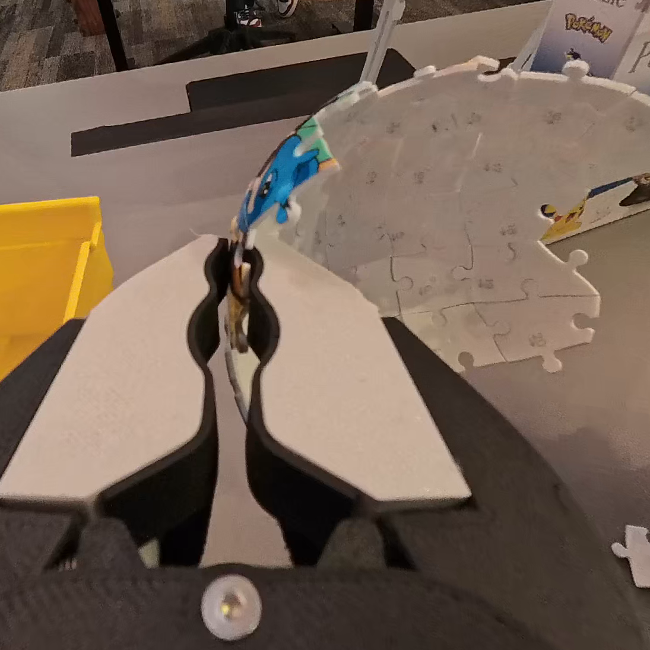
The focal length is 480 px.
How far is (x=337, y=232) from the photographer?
0.164m

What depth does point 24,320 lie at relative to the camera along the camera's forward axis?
286 mm

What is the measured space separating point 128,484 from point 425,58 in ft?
1.996

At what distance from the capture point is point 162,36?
2.176m

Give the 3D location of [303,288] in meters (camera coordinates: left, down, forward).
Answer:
(0.006, -0.008, 0.103)

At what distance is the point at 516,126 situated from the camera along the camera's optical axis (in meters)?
0.150

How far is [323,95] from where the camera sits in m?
0.502

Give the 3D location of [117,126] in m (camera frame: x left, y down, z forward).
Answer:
(0.223, -0.214, 0.462)

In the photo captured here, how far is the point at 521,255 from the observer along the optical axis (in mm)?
185

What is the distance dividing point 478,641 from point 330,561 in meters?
0.016

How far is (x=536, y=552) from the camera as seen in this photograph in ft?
0.217

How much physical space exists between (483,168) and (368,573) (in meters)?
0.138

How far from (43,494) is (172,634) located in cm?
2.6

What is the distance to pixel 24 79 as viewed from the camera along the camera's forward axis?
1.919m

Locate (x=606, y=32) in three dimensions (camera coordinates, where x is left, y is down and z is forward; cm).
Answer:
(-13.6, -14.8, 25.5)

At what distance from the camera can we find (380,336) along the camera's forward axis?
0.094 meters
